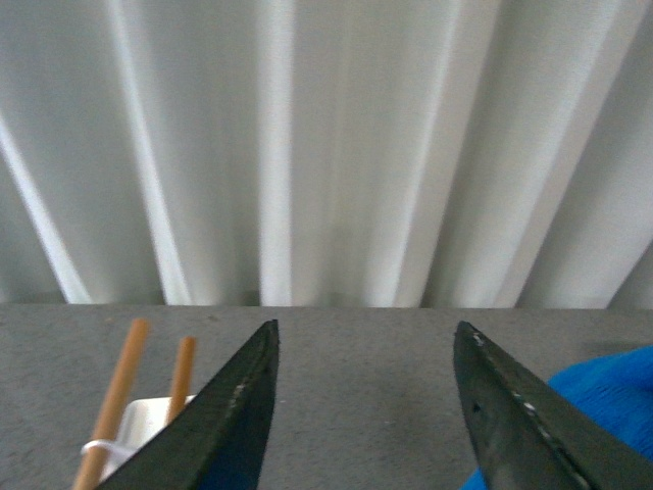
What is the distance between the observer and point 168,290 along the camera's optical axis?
0.590m

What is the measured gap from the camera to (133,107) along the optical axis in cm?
42.1

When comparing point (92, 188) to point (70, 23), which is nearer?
point (70, 23)

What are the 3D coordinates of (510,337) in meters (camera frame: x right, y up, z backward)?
(0.269, -0.125, -0.594)

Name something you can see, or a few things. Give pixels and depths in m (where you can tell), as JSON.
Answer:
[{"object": "towel", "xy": [612, 392]}, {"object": "rods", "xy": [117, 392], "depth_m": 0.316}, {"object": "white pleated curtain", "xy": [327, 143], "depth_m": 0.477}, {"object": "desktop", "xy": [357, 399], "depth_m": 0.489}]

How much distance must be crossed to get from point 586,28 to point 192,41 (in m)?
0.387

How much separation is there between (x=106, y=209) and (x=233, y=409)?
1.765ft

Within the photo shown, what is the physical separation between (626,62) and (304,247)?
16.98 inches

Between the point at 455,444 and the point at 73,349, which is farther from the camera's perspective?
the point at 73,349

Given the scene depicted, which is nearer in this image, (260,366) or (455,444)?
(260,366)

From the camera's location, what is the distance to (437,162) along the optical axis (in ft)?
1.587

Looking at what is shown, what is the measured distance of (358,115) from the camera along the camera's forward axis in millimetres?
477

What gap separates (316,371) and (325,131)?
0.969 ft

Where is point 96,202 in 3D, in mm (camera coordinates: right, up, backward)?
(-291, 62, -512)

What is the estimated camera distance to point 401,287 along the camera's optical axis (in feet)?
1.961

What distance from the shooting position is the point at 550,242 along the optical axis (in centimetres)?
59.9

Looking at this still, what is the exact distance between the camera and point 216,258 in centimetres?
57.0

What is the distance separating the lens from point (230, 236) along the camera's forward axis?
22.20 inches
